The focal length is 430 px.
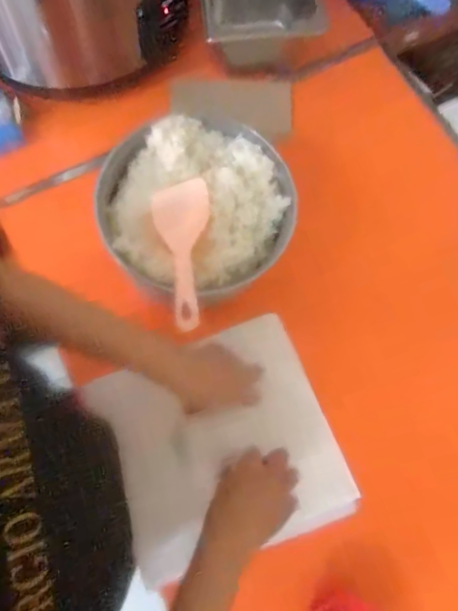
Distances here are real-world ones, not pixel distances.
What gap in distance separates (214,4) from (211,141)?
321mm

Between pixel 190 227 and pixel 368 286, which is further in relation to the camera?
pixel 368 286

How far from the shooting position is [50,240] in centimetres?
65.4

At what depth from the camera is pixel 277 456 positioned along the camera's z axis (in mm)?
482

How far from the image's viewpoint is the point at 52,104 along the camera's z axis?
2.150ft

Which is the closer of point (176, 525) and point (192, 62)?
point (176, 525)

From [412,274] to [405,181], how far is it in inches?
6.31

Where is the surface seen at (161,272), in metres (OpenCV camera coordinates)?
(-0.083, -0.038, 0.484)

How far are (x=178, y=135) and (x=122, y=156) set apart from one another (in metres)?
0.073

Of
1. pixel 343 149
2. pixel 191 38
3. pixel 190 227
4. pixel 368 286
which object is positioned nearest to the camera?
pixel 190 227

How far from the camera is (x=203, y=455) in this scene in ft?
1.878

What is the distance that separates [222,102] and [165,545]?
2.101ft

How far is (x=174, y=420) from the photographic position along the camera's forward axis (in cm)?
59.0

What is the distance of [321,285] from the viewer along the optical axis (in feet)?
2.746

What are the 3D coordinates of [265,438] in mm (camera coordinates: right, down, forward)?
(41, 174, 571)

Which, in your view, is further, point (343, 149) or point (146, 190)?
point (343, 149)

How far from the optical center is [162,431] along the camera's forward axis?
0.587m

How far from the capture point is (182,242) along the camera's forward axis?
49.8 cm

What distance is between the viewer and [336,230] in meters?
0.813

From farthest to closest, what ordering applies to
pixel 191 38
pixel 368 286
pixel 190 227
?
pixel 368 286 > pixel 191 38 > pixel 190 227

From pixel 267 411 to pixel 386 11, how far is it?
28.39 inches

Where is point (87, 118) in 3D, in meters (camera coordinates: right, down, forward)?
(-0.234, -0.302, 0.671)

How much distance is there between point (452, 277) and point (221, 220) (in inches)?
18.65
